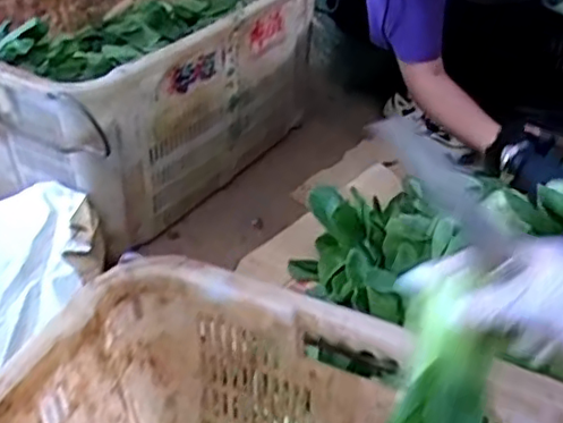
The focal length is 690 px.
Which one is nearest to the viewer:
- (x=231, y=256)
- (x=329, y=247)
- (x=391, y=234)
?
(x=391, y=234)

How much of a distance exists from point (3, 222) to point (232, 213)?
0.385 m

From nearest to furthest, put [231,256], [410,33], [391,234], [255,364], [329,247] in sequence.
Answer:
1. [255,364]
2. [391,234]
3. [329,247]
4. [410,33]
5. [231,256]

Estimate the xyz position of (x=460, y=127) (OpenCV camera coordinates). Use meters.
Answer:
(0.278, -0.131, 1.063)

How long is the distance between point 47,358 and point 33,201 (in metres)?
0.623

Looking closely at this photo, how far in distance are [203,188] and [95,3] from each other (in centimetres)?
48.4

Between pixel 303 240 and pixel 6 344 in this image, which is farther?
pixel 303 240

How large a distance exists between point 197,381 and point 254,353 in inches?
3.68

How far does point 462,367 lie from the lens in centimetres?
38.8

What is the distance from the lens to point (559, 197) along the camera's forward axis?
0.718m

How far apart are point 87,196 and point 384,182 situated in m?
0.557

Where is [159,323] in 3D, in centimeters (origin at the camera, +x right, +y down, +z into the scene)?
(-11.5, 10.5, 65.4)

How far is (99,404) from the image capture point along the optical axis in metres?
0.632

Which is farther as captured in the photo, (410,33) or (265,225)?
(265,225)

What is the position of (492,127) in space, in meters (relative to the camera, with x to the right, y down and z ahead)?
(0.317, -0.126, 1.028)

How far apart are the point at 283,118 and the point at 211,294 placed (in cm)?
80.2

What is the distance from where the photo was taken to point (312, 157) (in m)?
1.421

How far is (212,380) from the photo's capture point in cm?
68.8

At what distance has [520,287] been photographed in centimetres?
40.1

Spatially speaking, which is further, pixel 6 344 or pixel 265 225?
pixel 265 225

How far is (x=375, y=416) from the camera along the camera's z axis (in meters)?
0.608

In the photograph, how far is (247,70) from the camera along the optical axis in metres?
1.160

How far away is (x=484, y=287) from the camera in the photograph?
40.8 centimetres
